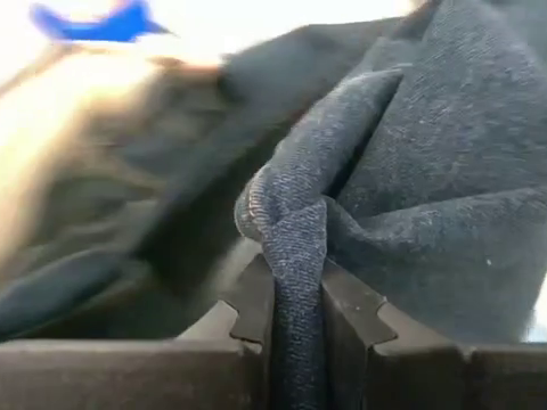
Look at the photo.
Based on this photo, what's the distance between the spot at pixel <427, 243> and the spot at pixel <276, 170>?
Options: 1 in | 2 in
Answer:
2 in
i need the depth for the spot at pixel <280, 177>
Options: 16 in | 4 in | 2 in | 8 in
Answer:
4 in
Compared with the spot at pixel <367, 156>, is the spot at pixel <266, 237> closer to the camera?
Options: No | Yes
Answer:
Yes
